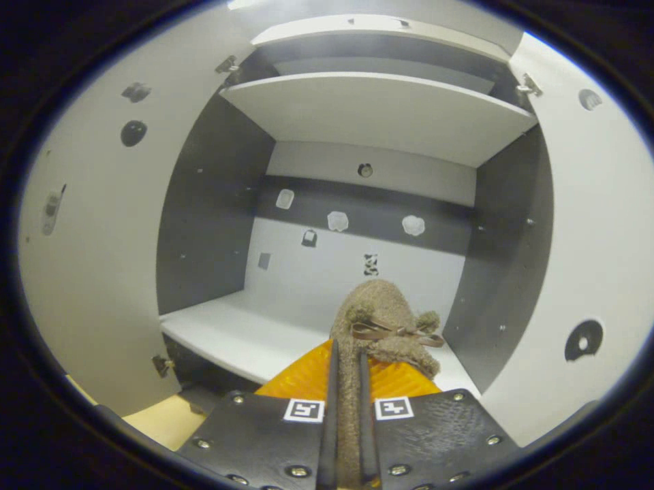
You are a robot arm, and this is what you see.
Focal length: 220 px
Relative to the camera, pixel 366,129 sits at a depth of 14.2 in.
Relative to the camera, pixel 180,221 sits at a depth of 11.3 in.
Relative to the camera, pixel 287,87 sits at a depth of 9.8 in.
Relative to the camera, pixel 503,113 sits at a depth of 6.7 in.
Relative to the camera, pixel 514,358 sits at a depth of 5.7 in.
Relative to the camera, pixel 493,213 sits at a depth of 11.5 in.
